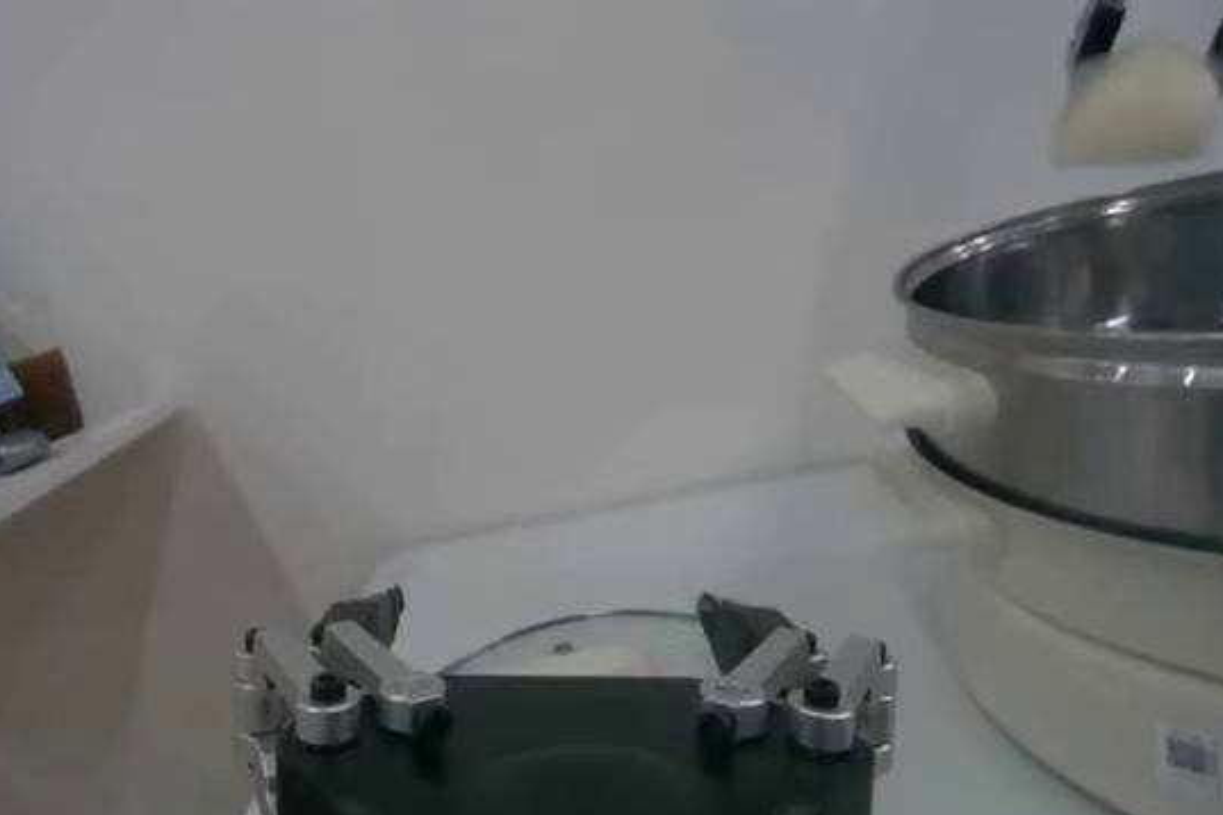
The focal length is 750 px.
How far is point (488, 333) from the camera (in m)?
0.69
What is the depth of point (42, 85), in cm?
68.0
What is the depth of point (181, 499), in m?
0.80
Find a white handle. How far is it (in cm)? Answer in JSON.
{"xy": [923, 394], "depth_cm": 30.0}
